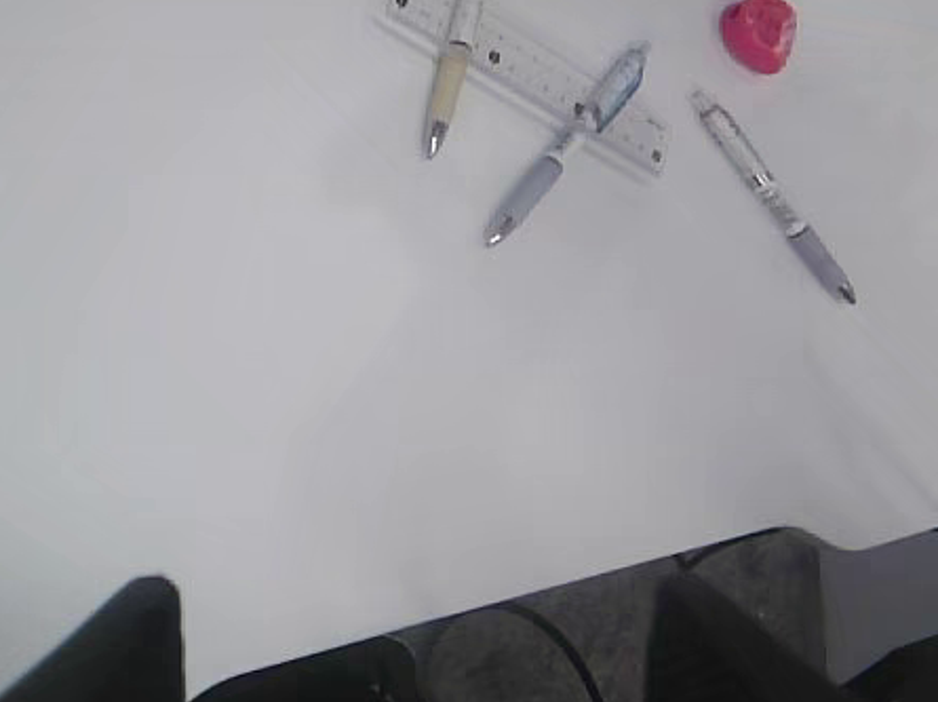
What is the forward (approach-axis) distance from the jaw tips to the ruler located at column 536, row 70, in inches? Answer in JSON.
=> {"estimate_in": 16.7}
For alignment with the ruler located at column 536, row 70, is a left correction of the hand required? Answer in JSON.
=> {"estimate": false}
